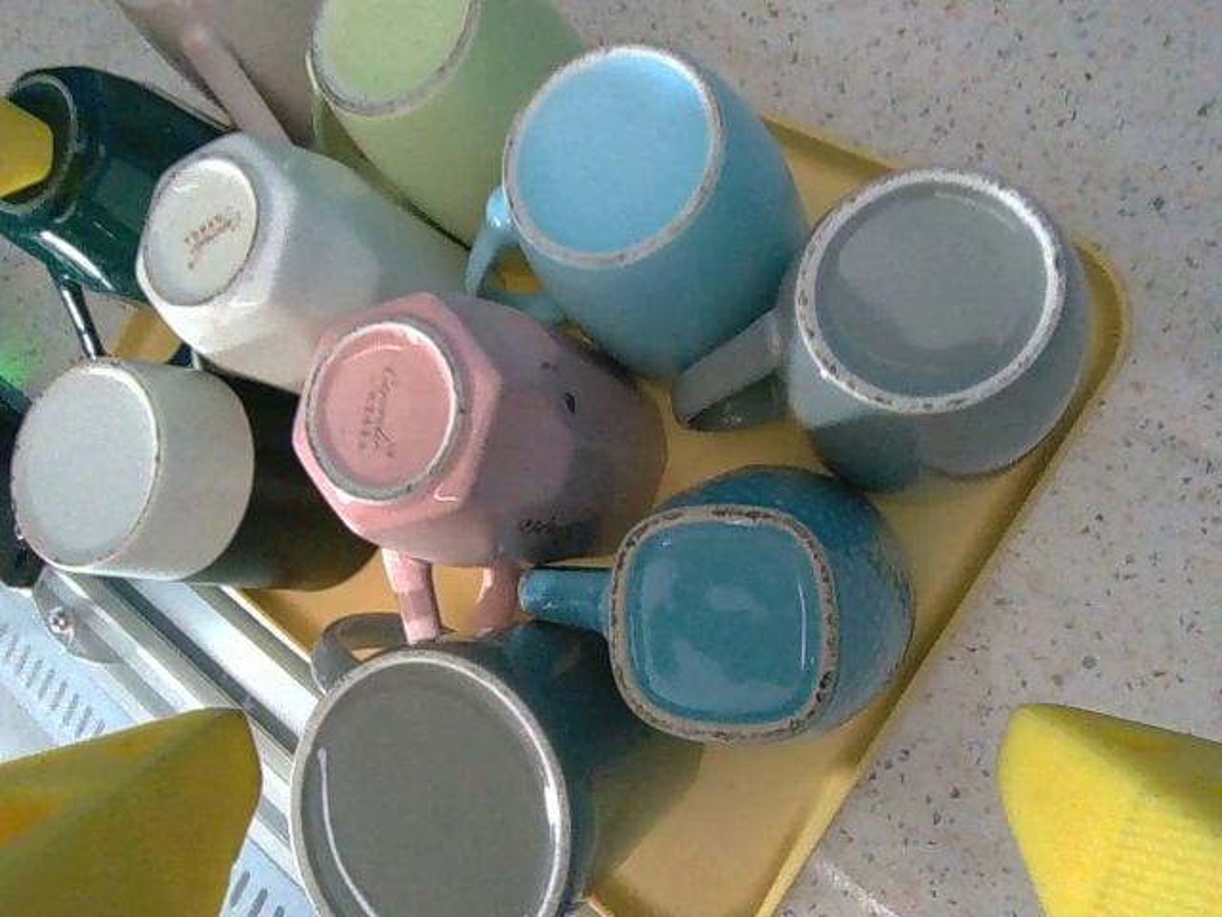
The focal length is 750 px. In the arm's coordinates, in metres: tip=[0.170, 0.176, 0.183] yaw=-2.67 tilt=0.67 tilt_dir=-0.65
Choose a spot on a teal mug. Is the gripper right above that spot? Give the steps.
Teal mug: at (753, 606)
Where the gripper would land: (730, 671)
Error right in the picture ~ 0.005 m
Error up in the picture ~ 0.013 m
Picture right, in the arm's axes = (cos(yaw), sin(yaw)) = (cos(-2.67), sin(-2.67)) = (-0.891, -0.454)
Picture up, in the arm's axes = (-sin(yaw), cos(yaw)) = (0.454, -0.891)
Move = error right * picture right + error up * picture up = 0.005 * (-0.891, -0.454) + 0.013 * (0.454, -0.891) = (0.001, -0.014) m
New position = tip + move = (0.170, 0.176) + (0.001, -0.014) = (0.171, 0.162) m
Length of the move = sqrt(0.001**2 + (-0.014)**2) = 0.014 m
Lined up (within 0.02 m)? 0.014 < 0.02, so yes
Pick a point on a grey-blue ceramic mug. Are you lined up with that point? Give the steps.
Grey-blue ceramic mug: at (923, 342)
Where the gripper would land: (730, 671)
Error right in the picture ~ 0.042 m
Error up in the picture ~ 0.066 m
Picture right, in the arm's axes = (cos(yaw), sin(yaw)) = (cos(-2.67), sin(-2.67)) = (-0.891, -0.454)
Picture up, in the arm's axes = (-sin(yaw), cos(yaw)) = (0.454, -0.891)
Move = error right * picture right + error up * picture up = 0.042 * (-0.891, -0.454) + 0.066 * (0.454, -0.891) = (-0.007, -0.078) m
New position = tip + move = (0.170, 0.176) + (-0.007, -0.078) = (0.163, 0.098) m
Length of the move = sqrt((-0.007)**2 + (-0.078)**2) = 0.078 m
Lined up (within 0.02 m)? 0.078 >= 0.02, so no
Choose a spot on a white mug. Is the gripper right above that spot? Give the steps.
White mug: at (270, 243)
Where the gripper would land: (730, 671)
Error right in the picture ~ -0.122 m
Error up in the picture ~ 0.111 m
Picture right, in the arm's axes = (cos(yaw), sin(yaw)) = (cos(-2.67), sin(-2.67)) = (-0.891, -0.454)
Picture up, in the arm's axes = (-sin(yaw), cos(yaw)) = (0.454, -0.891)
Move = error right * picture right + error up * picture up = -0.122 * (-0.891, -0.454) + 0.111 * (0.454, -0.891) = (0.159, -0.044) m
New position = tip + move = (0.170, 0.176) + (0.159, -0.044) = (0.329, 0.132) m
Length of the move = sqrt(0.159**2 + (-0.044)**2) = 0.165 m
Lined up (within 0.02 m)? 0.165 >= 0.02, so no
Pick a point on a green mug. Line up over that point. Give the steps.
Green mug: at (426, 81)
Where the gripper would land: (730, 671)
Error right in the picture ~ -0.078 m
Error up in the picture ~ 0.152 m
Picture right, in the arm's axes = (cos(yaw), sin(yaw)) = (cos(-2.67), sin(-2.67)) = (-0.891, -0.454)
Picture up, in the arm's axes = (-sin(yaw), cos(yaw)) = (0.454, -0.891)
Move = error right * picture right + error up * picture up = -0.078 * (-0.891, -0.454) + 0.152 * (0.454, -0.891) = (0.139, -0.100) m
New position = tip + move = (0.170, 0.176) + (0.139, -0.100) = (0.309, 0.076) m
Length of the move = sqrt(0.139**2 + (-0.100)**2) = 0.171 m
Already lined up (within 0.02 m)? 0.171 >= 0.02, so no
